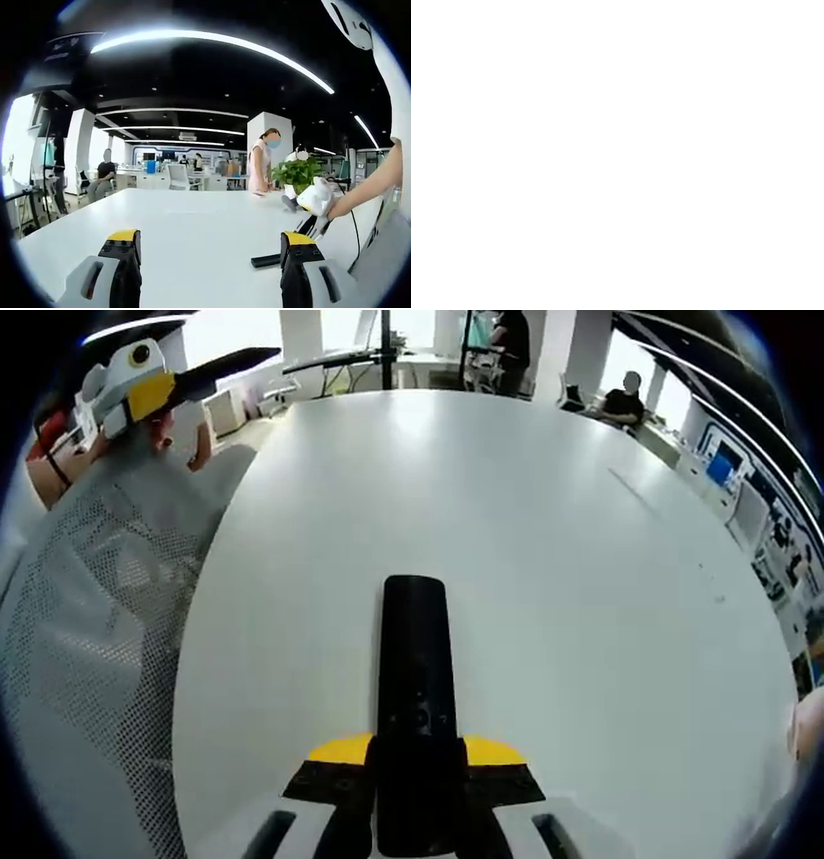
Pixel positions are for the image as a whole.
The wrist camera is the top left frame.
more distant of the spot at pixel (130, 160) / the potted plant seen at (297, 176): The spot at pixel (130, 160).
camera depth of the spot at pixel (204, 60): 1.74 m.
the spot at pixel (265, 152) observed depth: 1.37 m.
Euclidean distance the potted plant seen at (297, 176) to the spot at pixel (131, 126): 5.58 m.
